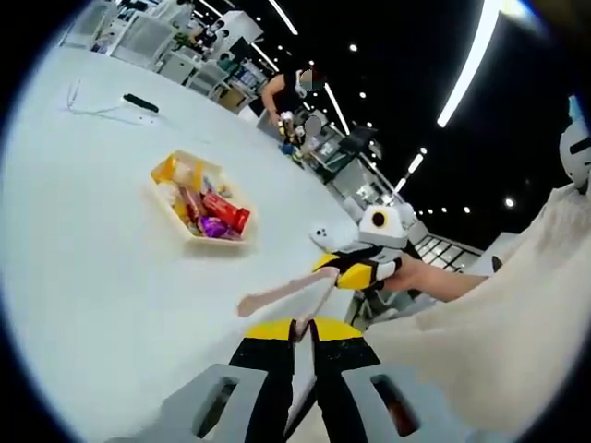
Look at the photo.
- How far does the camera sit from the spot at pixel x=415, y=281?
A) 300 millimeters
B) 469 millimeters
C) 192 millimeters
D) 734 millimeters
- A
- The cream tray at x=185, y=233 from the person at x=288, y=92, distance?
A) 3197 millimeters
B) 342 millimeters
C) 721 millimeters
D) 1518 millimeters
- D
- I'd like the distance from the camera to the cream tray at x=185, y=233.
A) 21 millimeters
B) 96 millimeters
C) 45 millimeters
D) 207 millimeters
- D
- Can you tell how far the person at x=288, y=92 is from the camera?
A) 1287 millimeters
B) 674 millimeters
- A
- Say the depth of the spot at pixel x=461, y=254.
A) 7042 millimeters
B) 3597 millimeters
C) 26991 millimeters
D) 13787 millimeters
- B
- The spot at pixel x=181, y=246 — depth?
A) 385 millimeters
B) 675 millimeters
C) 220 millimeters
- C
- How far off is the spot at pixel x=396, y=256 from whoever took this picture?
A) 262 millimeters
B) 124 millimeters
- A
